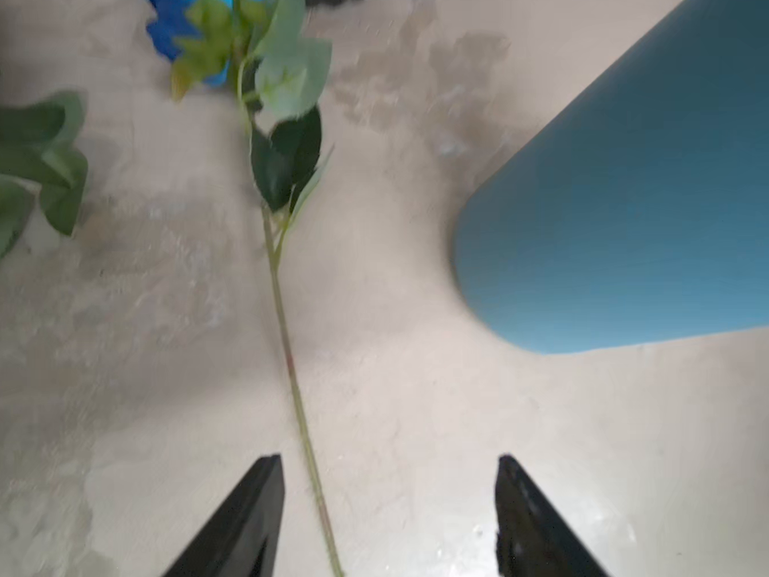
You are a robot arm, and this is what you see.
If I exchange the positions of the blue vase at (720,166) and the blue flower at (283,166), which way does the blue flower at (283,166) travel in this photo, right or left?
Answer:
right
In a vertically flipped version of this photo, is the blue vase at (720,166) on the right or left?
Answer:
right
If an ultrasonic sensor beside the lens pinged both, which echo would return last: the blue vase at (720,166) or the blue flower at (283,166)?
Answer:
the blue flower
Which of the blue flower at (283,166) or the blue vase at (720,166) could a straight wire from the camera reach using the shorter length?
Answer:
the blue vase
